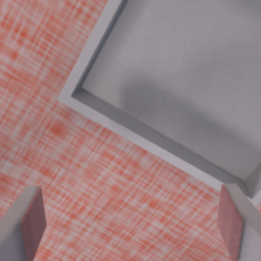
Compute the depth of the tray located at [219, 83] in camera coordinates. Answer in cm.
23.3 centimetres

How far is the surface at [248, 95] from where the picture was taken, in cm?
23.6 centimetres

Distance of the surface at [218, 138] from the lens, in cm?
25.0 centimetres

